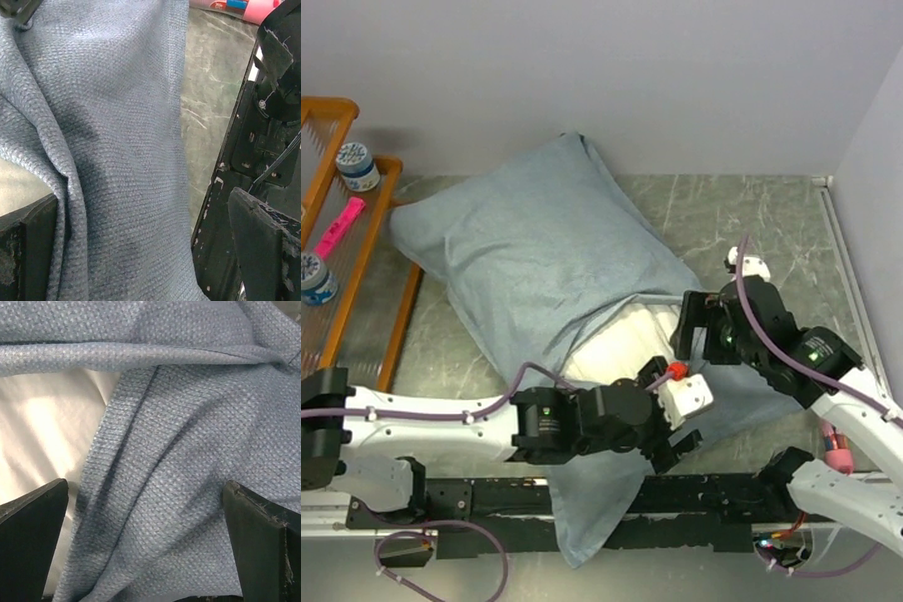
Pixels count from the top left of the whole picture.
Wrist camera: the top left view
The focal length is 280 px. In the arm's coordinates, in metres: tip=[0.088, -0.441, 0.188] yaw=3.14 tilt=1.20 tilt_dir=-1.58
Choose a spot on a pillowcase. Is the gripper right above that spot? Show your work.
Pillowcase: pixel (111, 130)
Where the gripper would land: (158, 221)
Error right in the image ≈ -0.026 m
Error up in the image ≈ 0.039 m
Image right, in the arm's axes = (cos(yaw), sin(yaw)) = (cos(3.14), sin(3.14)) = (-1.000, 0.002)
Image up, in the arm's axes = (-sin(yaw), cos(yaw)) = (-0.002, -1.000)
Move = error right · image right + error up · image up = -0.026 · (-1.000, 0.002) + 0.039 · (-0.002, -1.000) = (0.026, -0.039) m
Target = tip + move = (0.088, -0.441) + (0.026, -0.039) = (0.114, -0.480) m
Distance to move = √(0.026² + (-0.039)²) = 0.047 m
Lined up (within 0.02 m)? 0.047 ≥ 0.02, so no
